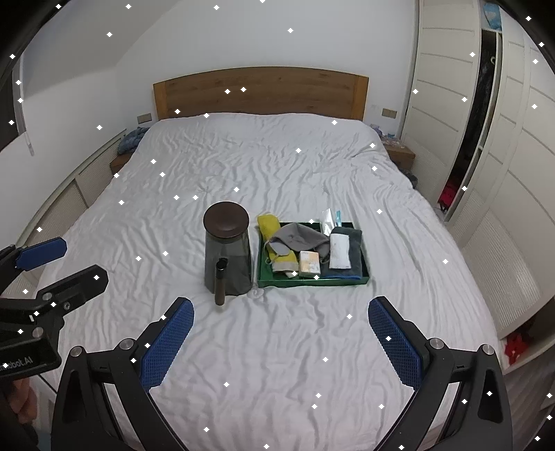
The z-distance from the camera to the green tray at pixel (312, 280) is 552 millimeters.
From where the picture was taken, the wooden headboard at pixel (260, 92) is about 1564 millimeters away.
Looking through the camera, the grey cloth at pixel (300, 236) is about 665 millimeters away.
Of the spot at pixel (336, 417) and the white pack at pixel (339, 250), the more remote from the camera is the white pack at pixel (339, 250).
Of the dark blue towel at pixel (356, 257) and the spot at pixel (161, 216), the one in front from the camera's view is the dark blue towel at pixel (356, 257).
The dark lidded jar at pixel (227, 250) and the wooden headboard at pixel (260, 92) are 1697 millimeters apart.
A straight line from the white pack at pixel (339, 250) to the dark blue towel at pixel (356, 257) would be 52 millimeters long.
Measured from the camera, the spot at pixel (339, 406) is 337 millimeters away.
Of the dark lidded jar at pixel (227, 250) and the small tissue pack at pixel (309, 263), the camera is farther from the small tissue pack.
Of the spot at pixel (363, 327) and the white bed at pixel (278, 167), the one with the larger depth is the white bed at pixel (278, 167).
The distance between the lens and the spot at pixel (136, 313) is 466 millimeters.
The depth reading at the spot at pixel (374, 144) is 1268 millimeters.
